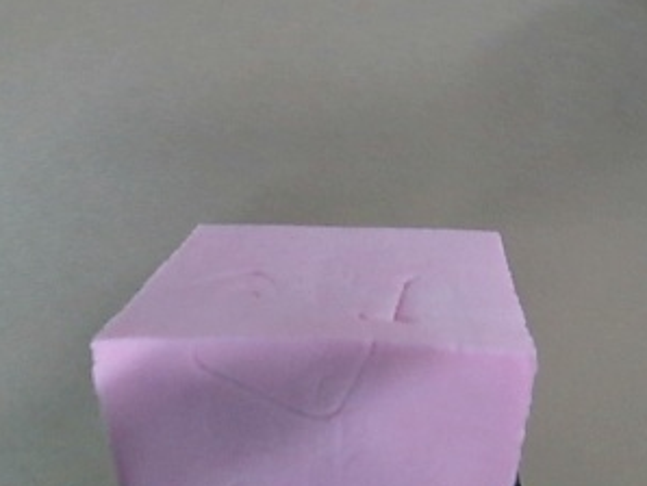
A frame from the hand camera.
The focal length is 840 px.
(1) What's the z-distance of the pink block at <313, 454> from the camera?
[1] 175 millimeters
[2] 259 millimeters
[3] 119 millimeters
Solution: 3
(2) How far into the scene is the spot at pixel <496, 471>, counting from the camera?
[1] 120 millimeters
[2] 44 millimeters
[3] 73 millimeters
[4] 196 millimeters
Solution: 1
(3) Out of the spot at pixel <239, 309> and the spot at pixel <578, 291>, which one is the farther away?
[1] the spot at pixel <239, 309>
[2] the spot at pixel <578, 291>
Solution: 2
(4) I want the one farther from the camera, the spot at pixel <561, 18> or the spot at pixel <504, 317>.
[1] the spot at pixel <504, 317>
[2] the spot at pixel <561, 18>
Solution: 2
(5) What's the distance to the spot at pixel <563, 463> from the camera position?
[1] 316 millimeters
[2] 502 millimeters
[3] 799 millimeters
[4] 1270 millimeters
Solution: 1
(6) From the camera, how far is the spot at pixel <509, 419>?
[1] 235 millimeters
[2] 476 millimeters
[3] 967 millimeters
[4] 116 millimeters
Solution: 4
